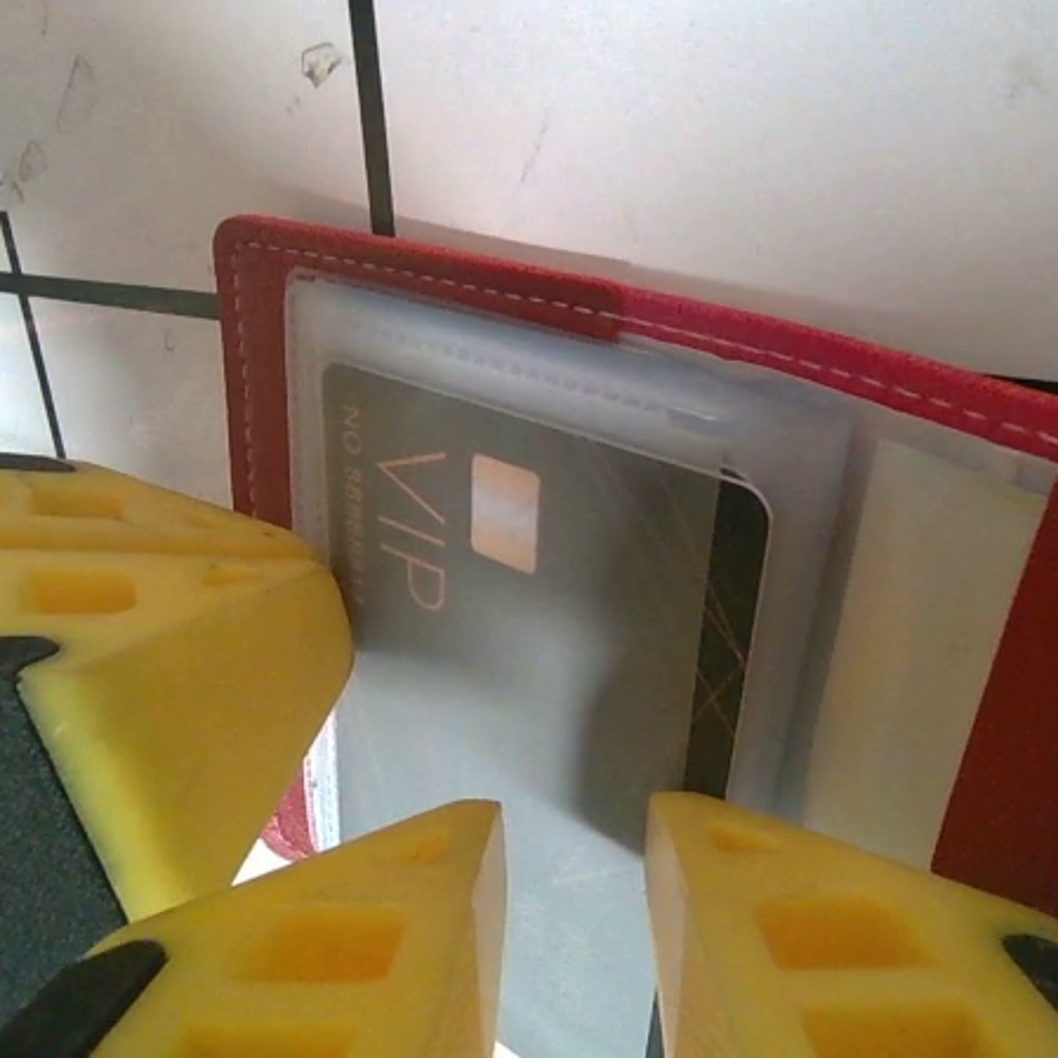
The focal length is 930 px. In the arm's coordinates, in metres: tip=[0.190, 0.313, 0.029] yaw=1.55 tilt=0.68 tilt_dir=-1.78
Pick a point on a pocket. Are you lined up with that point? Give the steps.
Pocket: pixel (583, 611)
Where the gripper would land if it went straight down: (626, 803)
Error right in the picture ≈ -0.004 m
Error up in the picture ≈ 0.022 m
Picture right, in the arm's axes = (cos(yaw), sin(yaw)) = (cos(1.55), sin(1.55)) = (0.021, 1.000)
Picture up, in the arm's axes = (-sin(yaw), cos(yaw)) = (-1.000, 0.021)
Move = error right * picture right + error up * picture up = -0.004 * (0.021, 1.000) + 0.022 * (-1.000, 0.021) = (-0.022, -0.004) m
Target = tip + move = (0.190, 0.313) + (-0.022, -0.004) = (0.168, 0.309) m
Length of the move = sqrt((-0.022)^2 + (-0.004)^2) = 0.022 m
Lined up (within 0.02 m)? 0.022 >= 0.02, so no
